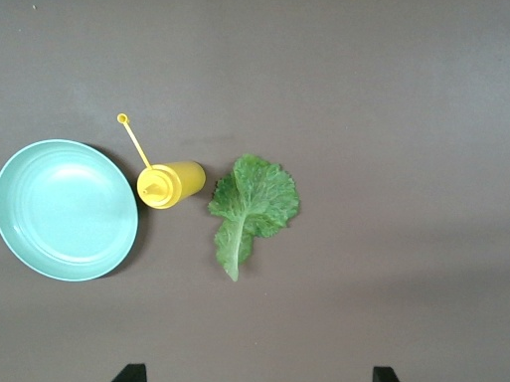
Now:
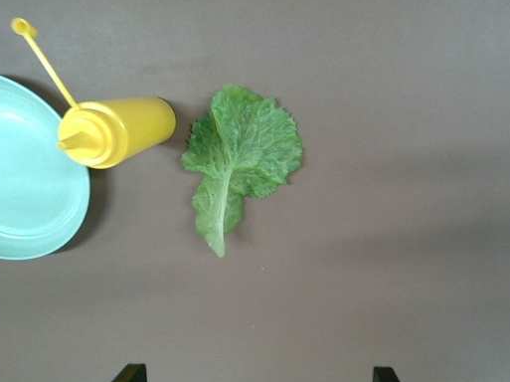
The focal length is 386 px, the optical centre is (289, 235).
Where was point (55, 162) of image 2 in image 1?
[111, 206]
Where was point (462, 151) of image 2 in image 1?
[419, 205]
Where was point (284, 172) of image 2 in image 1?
[285, 218]
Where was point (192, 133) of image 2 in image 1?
[217, 188]
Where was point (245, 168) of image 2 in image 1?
[255, 214]
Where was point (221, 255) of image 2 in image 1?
[235, 280]
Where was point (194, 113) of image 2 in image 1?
[219, 173]
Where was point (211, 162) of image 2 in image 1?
[230, 209]
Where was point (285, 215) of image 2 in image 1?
[285, 251]
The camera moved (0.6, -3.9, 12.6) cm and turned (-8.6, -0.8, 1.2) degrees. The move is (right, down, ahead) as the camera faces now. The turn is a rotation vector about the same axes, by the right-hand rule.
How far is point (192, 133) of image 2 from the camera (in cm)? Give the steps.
In image 1: (217, 188)
Lens distortion: small
Without the rotation = (217, 188) rotated by (8.6, 0.8, -1.2) degrees = (219, 129)
Shift in x = 219 - 192 = 27 px
Pixels from centre = 219 - 289 = -70 px
Depth = (focal length · move right - pixels from centre · move ahead) / shift = (386 · 0.6 - (-70) · 12.6) / 27 = (231.6 - (-882)) / 27 = 1113.6 / 27 = 41.2 cm
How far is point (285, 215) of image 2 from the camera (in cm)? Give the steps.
In image 1: (285, 251)
Lens distortion: small
Without the rotation = (285, 251) rotated by (8.6, 0.8, -1.2) degrees = (290, 193)
Shift in y = 193 - 215 = -22 px
Pixels from centre = 193 - 235 = -42 px
Depth = (focal length · move down - pixels from centre · move ahead) / shift = (386 · (-3.9) - (-42) · 12.6) / (-22) = (-1505.4 - (-529.2)) / (-22) = -976.2 / (-22) = 44.4 cm
